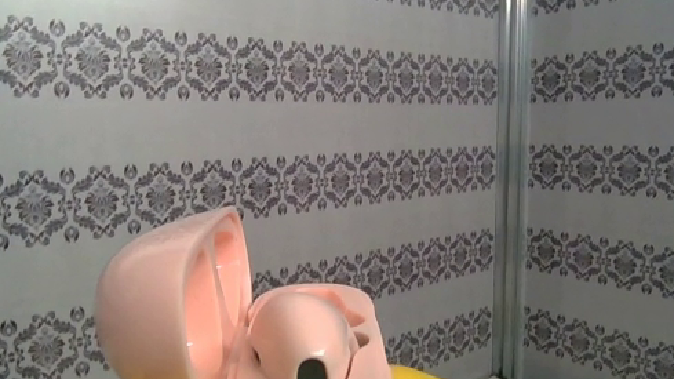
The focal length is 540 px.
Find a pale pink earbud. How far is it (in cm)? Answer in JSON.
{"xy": [302, 341], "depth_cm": 6.3}
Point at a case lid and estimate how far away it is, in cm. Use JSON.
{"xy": [174, 294], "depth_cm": 6.1}
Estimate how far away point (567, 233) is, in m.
0.826
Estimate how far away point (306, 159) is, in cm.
66.5
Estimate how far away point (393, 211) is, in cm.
75.8
